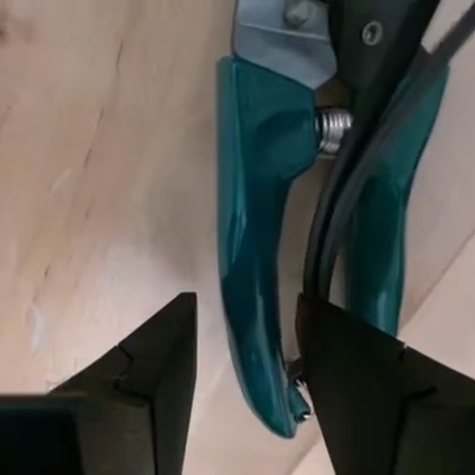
Prompt: What vertical offset, in the gripper frame, lies between the pruners seen at (257, 158) and the gripper's approach axis?
A) up by 4.1cm
B) down by 4.1cm
Response: A) up by 4.1cm

